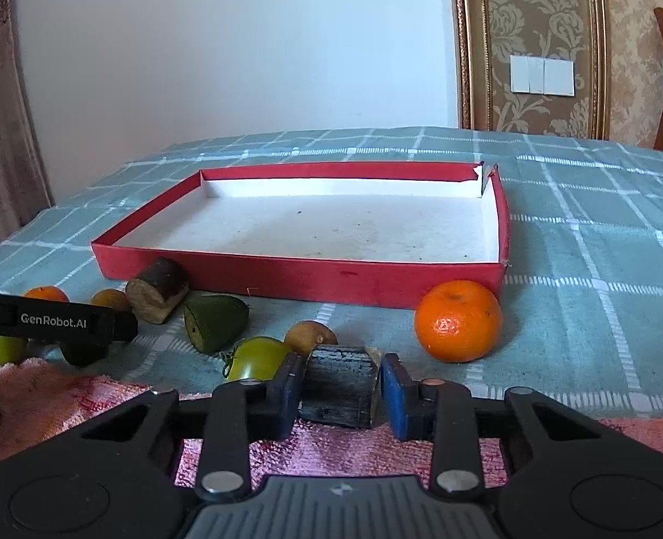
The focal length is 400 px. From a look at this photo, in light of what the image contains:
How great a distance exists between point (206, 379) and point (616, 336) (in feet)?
0.766

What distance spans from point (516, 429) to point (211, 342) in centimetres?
17.5

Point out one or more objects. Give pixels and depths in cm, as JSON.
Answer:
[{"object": "empty red cardboard tray", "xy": [302, 281], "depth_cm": 24.4}]

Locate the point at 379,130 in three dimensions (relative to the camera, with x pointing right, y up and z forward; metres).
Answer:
(0.084, 0.248, 0.685)

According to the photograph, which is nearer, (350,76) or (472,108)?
(472,108)

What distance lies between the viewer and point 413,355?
0.205 m

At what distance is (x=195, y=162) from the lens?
63.7cm

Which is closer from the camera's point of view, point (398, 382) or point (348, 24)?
point (398, 382)

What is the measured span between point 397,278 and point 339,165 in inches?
8.32

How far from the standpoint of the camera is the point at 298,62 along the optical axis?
0.876 metres

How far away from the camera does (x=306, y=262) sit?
9.22 inches

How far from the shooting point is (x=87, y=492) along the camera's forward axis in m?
0.047

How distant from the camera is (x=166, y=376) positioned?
0.676 ft

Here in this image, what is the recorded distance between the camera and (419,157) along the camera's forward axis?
0.518 m

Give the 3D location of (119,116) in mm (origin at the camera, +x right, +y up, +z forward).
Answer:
(-587, 422, 940)

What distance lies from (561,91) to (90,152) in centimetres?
127.6

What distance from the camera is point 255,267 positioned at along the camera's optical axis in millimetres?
248
